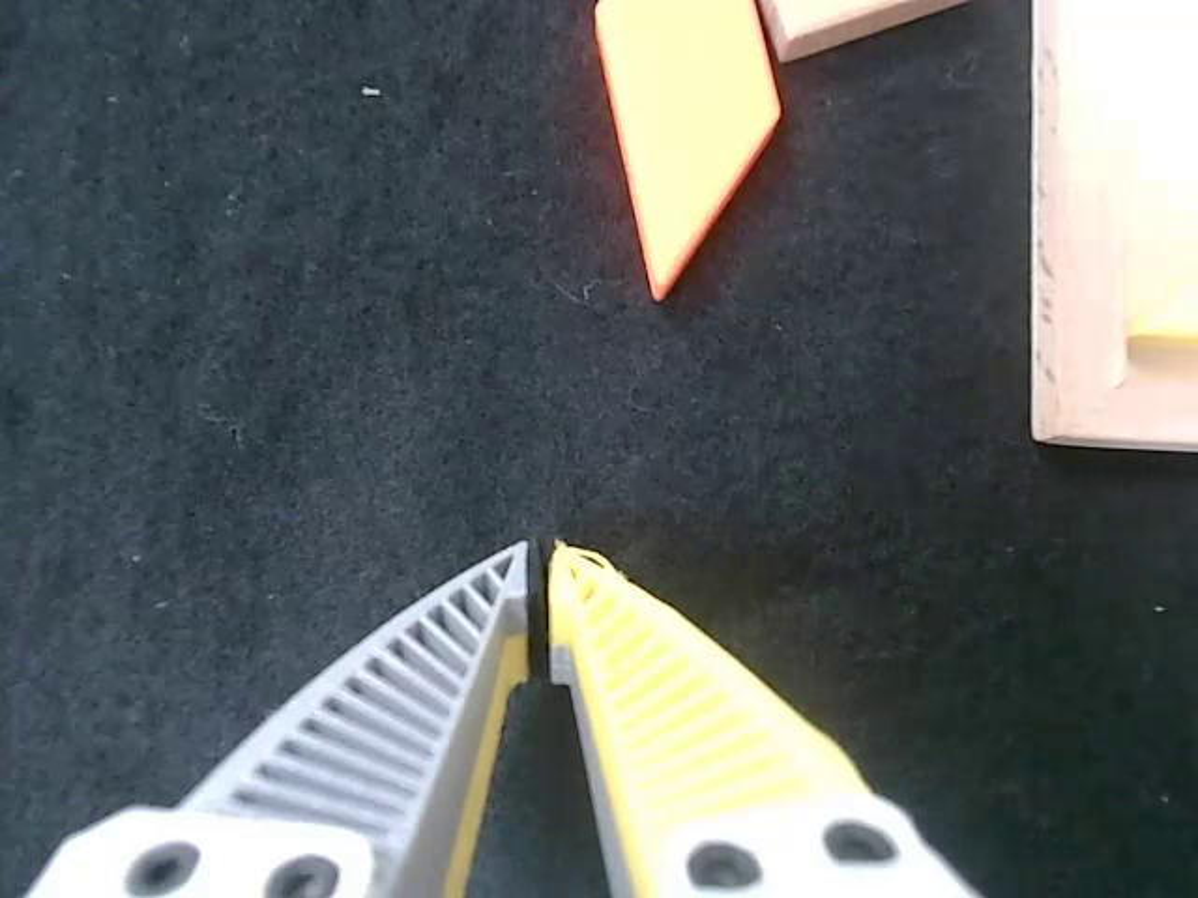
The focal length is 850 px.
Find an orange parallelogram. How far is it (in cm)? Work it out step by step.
Location: (693, 92)
Edges: (623, 151), (776, 118)
Apparent span = √((776 − 623)² + (151 − 118)²) = 157 px
Actual span ≈ 2.4 cm
Depth = focal length × actual span ÷ apparent span = 850 × 2.4 ÷ 157 = 13.0 cm
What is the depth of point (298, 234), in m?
0.140
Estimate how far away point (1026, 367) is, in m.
0.132
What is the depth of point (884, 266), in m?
0.134
